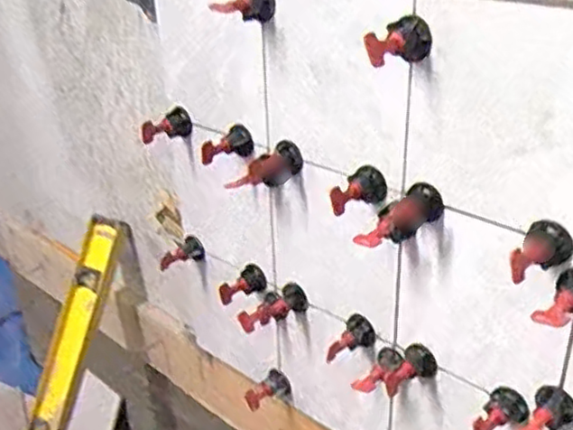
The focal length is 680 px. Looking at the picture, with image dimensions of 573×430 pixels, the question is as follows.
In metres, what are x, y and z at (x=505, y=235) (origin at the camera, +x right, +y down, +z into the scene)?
(0.156, 0.015, 0.486)

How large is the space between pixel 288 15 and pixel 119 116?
36.0 cm

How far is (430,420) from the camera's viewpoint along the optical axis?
611 mm

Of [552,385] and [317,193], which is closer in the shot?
[552,385]

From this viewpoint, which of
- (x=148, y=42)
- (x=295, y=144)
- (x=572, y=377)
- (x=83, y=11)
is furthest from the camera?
(x=83, y=11)

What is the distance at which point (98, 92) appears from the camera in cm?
87.3

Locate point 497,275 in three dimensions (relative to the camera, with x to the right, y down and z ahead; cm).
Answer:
(15.7, 4.5, 50.4)

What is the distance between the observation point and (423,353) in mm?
579

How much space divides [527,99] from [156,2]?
0.386 m

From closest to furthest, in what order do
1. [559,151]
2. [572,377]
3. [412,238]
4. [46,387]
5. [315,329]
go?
[559,151]
[572,377]
[412,238]
[315,329]
[46,387]

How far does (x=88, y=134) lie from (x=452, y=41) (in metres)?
0.578

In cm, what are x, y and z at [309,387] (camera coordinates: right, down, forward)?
(2.5, 18.3, 71.9)

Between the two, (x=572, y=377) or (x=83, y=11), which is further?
(x=83, y=11)

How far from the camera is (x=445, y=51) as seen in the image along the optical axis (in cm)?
47.5

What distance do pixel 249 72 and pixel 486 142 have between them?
23.9cm

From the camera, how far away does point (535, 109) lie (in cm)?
43.8

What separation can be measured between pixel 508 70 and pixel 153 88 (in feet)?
1.494

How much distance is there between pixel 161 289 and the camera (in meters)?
0.948

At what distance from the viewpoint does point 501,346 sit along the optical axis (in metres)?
0.523

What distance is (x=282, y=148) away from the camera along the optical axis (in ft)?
2.023

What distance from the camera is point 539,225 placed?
46.3 cm

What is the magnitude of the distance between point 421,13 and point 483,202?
0.452 ft

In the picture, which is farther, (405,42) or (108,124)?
(108,124)
